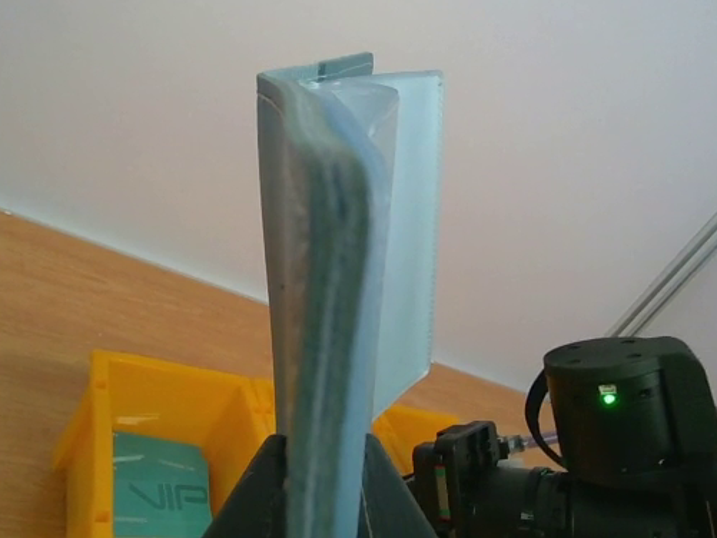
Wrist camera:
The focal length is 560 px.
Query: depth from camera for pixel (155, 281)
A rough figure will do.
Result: Roughly 60 centimeters
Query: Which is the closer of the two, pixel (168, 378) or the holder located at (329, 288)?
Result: The holder located at (329, 288)
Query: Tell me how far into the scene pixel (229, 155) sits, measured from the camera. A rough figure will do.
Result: Roughly 62 centimeters
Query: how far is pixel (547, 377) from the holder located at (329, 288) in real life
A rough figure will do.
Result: Roughly 25 centimeters
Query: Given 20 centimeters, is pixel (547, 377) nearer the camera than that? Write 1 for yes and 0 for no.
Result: 0
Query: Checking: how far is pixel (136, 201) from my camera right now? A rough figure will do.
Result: Roughly 62 centimeters
